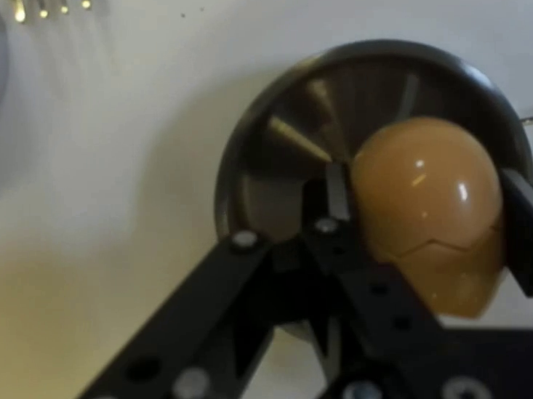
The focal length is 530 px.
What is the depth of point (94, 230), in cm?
18.1
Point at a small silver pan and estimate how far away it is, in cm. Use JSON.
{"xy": [356, 86], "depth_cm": 17.6}
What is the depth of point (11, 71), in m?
0.168
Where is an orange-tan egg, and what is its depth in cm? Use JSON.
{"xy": [425, 168], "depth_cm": 14.5}
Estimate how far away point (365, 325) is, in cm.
8.9
